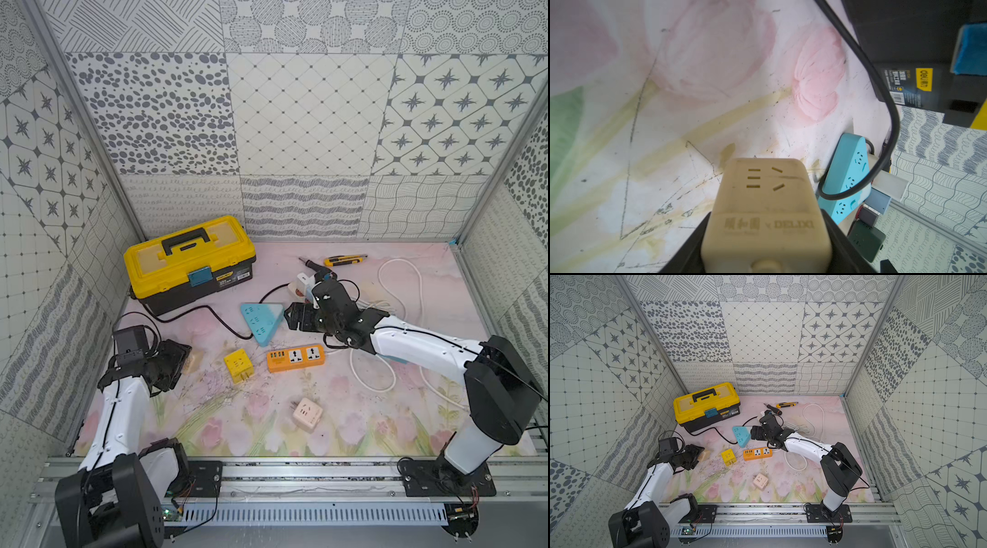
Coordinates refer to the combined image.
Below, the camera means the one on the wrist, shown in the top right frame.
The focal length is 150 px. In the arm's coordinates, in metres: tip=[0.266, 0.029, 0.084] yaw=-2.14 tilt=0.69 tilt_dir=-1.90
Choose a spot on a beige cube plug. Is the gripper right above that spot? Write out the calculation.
Beige cube plug: at (767, 207)
Where the gripper would land: (720, 170)
Gap right in the image ~ -0.008 m (as if seen from straight overhead; perspective puts the point's pixel right of the landing spot)
Gap up in the image ~ 0.022 m (as if seen from straight overhead; perspective puts the point's pixel below the landing spot)
Image right, in the arm's axes = (cos(yaw), sin(yaw)) = (cos(-2.14), sin(-2.14)) = (-0.539, -0.842)
Image up, in the arm's axes = (-sin(yaw), cos(yaw)) = (0.842, -0.539)
Move = gap right * image right + gap up * image up = -0.008 * (-0.539, -0.842) + 0.022 * (0.842, -0.539) = (0.023, -0.005) m
New position = tip + move = (0.266, 0.029) + (0.023, -0.005) = (0.289, 0.024) m
Length of the move = sqrt(0.023**2 + (-0.005)**2) = 0.024 m
Lined up (within 0.02 m)? 0.024 >= 0.02, so no
